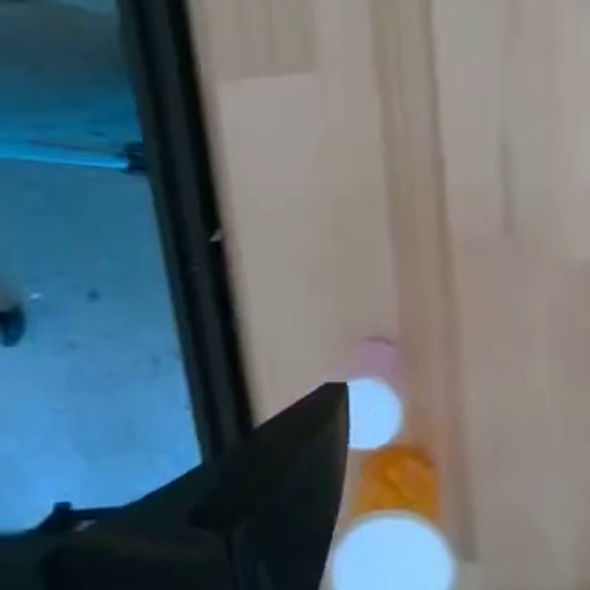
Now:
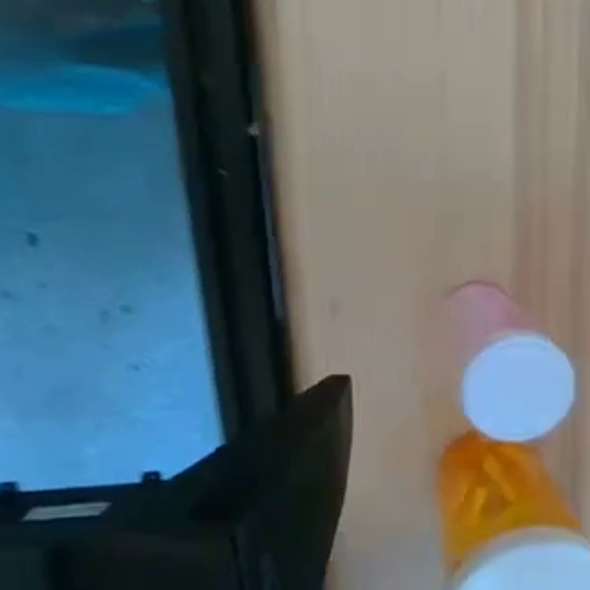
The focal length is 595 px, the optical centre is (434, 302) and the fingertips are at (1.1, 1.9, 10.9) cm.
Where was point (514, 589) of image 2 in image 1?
[374, 554]
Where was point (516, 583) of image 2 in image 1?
[375, 550]
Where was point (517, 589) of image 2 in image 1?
[377, 554]
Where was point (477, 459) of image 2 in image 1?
[383, 470]
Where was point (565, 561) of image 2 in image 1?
[405, 535]
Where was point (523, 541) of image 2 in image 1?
[379, 521]
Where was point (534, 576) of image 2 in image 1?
[387, 546]
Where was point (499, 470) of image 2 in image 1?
[399, 477]
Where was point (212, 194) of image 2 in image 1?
[189, 284]
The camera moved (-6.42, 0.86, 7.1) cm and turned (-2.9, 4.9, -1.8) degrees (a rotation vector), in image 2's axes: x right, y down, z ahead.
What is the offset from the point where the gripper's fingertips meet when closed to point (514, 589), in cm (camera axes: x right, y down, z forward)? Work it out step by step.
Match in image 1: (374, 554)
Lens distortion: small
With the camera's turn undone = (374, 554) rotated by (2.9, -4.9, 1.8) degrees = (316, 519)
Parallax in x = 316 - 514 = -198 px
Pixels from centre = 316 - 434 = -118 px
Depth = (focal length * move right - pixels from centre * move ahead) / parallax = (595 * (-6.42) - (-118) * 7.1) / (-198) = (-3819.9 - (-837.8)) / (-198) = -2982.1 / (-198) = 15.1 cm
Right of the camera = (x - centre x) * depth / focal length = (514 - 434) * 15.1 / 595 = 2.0 cm
Down from the camera = (y - centre y) * depth / focal length = (589 - 302) * 15.1 / 595 = 7.3 cm
From the fingertips = (right, down, depth) - fingertips = (2.0, 7.3, 15.1) - (1.1, 1.9, 10.9) = (0.9, 5.4, 4.2) cm
Between the fingers? no
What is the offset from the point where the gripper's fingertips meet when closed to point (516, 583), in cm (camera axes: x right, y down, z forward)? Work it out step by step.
Match in image 1: (375, 550)
Lens distortion: small
With the camera's turn undone = (375, 550) rotated by (2.9, -4.9, 1.8) degrees = (317, 515)
Parallax in x = 317 - 516 = -199 px
Pixels from centre = 317 - 434 = -117 px
Depth = (focal length * move right - pixels from centre * move ahead) / parallax = (595 * (-6.42) - (-117) * 7.1) / (-199) = (-3819.9 - (-830.7)) / (-199) = -2989.2 / (-199) = 15.0 cm
Right of the camera = (x - centre x) * depth / focal length = (516 - 434) * 15.0 / 595 = 2.1 cm
Down from the camera = (y - centre y) * depth / focal length = (583 - 302) * 15.0 / 595 = 7.1 cm
From the fingertips = (right, down, depth) - fingertips = (2.1, 7.1, 15.0) - (1.1, 1.9, 10.9) = (1.0, 5.2, 4.1) cm
Between the fingers? no
